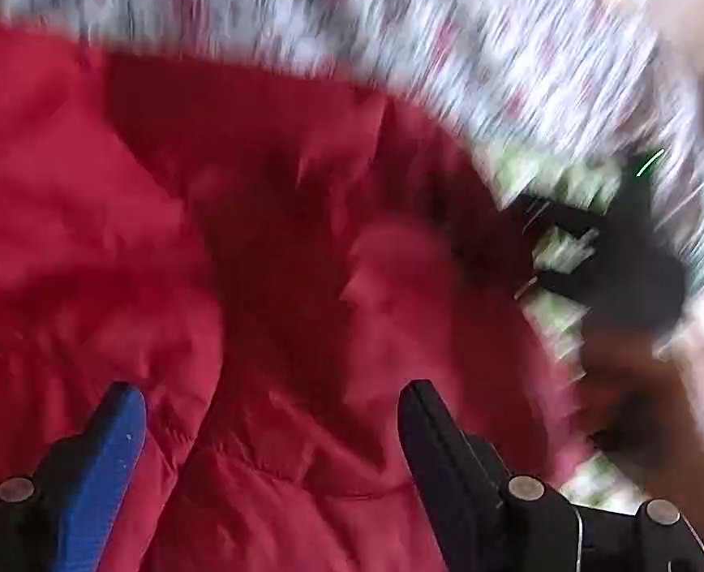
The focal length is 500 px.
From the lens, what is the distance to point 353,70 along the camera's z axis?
40.1 centimetres

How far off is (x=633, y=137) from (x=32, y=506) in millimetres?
918

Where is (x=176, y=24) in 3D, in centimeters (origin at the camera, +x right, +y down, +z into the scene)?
(-11.6, -18.0, 29.5)

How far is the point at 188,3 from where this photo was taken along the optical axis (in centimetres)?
28.4

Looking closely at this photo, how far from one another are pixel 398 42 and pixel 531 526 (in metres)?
0.398

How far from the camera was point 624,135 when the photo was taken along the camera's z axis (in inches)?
29.20

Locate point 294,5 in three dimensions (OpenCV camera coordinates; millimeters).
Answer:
(-36, -205, 324)

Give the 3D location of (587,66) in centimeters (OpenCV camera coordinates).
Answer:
(34.1, -29.4, 59.6)

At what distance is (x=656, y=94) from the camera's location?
72.1 cm

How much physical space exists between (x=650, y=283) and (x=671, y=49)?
2.870 feet

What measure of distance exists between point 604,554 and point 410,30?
0.403 meters

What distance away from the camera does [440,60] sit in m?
0.426

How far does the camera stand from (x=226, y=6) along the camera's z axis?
11.77 inches

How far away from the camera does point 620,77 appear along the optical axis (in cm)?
65.9

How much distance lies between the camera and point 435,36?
0.396m

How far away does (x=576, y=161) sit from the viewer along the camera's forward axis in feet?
2.300

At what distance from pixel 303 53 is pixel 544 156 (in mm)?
399
